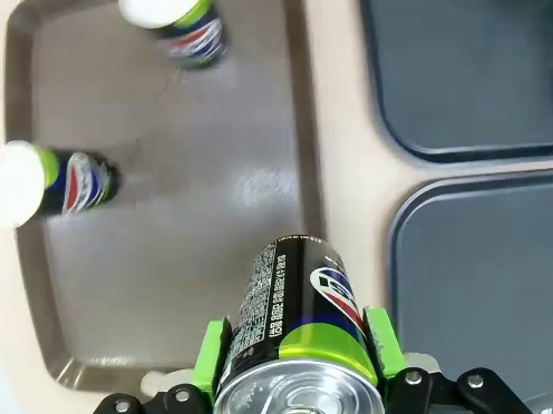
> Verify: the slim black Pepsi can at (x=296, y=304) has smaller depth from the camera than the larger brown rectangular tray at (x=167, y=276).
yep
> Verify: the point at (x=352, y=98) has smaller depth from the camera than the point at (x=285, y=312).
nope
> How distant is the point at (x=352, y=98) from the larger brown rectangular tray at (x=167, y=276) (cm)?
22.4 cm or so.
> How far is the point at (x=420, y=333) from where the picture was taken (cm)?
34.8 cm or so.
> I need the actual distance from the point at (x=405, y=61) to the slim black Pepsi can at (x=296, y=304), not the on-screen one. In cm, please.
Straight line: 27.5 cm.
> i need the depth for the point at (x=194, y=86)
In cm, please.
I'd say 32.8 cm.
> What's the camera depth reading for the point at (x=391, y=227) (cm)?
The depth is 33.8 cm.
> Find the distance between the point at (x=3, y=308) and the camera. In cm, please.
36.1 cm or so.
